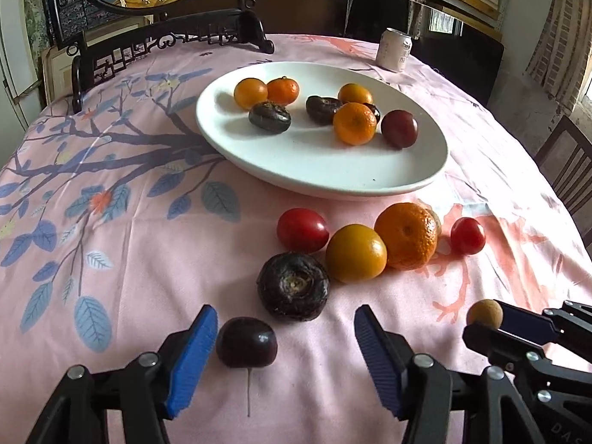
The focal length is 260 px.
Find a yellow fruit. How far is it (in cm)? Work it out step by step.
Pixel: (355, 253)
Opposite edges: (351, 224), (359, 281)
Size in pixels = √((359 - 351)² + (281 - 224)²) = 58 px
Actual size ≈ 3.4 cm
Distance from the camera = focal length · actual size / size in pixels = 260 · 3.4 / 58 = 15.2 cm
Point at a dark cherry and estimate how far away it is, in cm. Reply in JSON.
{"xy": [247, 341], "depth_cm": 11.9}
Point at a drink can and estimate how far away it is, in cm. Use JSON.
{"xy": [393, 49], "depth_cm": 38.6}
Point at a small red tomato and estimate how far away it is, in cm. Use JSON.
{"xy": [468, 235], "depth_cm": 16.9}
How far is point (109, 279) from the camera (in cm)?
14.9
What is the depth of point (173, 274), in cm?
15.7
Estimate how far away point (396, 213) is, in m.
0.158
